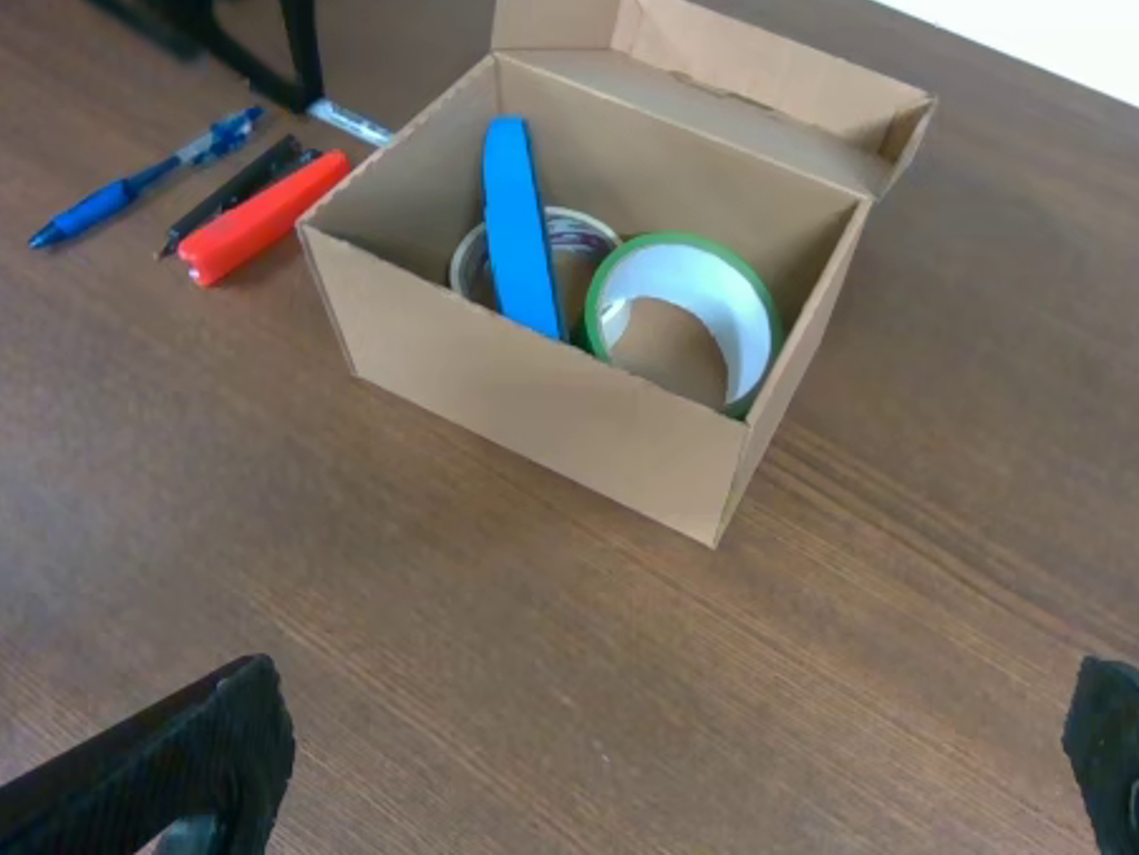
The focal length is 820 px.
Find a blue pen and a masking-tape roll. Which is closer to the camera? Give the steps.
Blue pen: at (225, 137), depth: about 47.0 cm
Masking-tape roll: at (669, 266), depth: about 37.6 cm
Compare the depths: 37.6 < 47.0
Closer: masking-tape roll
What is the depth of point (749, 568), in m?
0.359
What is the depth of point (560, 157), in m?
0.413
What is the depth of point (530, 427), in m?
0.354
